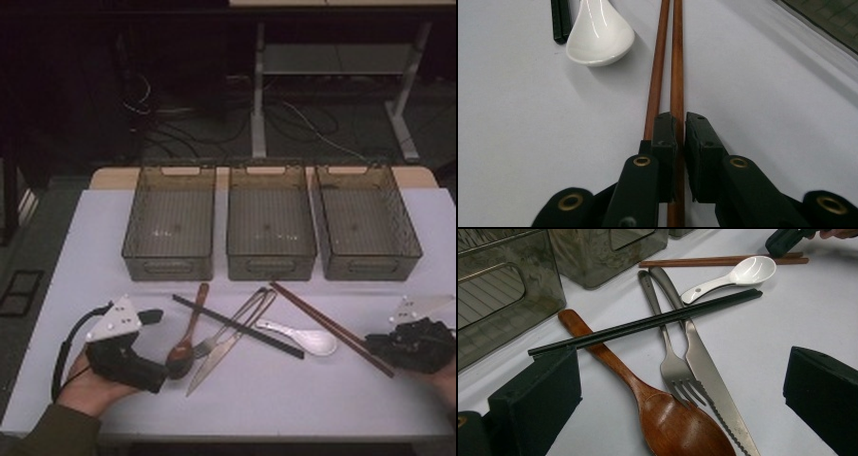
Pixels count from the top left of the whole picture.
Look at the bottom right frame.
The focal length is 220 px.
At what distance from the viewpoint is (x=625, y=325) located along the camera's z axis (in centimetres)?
18.3

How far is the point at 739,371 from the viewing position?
182 millimetres

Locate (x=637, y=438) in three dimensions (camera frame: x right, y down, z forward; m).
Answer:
(-0.013, 0.060, 0.142)

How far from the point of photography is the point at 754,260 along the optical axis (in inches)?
10.87

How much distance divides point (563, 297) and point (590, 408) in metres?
0.11

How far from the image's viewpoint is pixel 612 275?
25.0 cm

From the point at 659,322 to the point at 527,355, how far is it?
0.11 metres

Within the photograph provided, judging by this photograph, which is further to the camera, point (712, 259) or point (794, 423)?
point (712, 259)

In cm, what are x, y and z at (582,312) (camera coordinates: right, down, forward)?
(-7.3, -2.9, 21.6)

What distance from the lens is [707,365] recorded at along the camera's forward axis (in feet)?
0.59

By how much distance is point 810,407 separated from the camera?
77 millimetres

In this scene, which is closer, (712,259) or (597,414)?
(597,414)

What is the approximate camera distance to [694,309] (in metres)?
0.21

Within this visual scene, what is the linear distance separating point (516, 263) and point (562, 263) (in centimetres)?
8.4

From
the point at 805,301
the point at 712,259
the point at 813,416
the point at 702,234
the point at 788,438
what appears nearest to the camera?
the point at 813,416

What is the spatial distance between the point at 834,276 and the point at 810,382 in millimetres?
315

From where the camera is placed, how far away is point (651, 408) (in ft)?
0.47
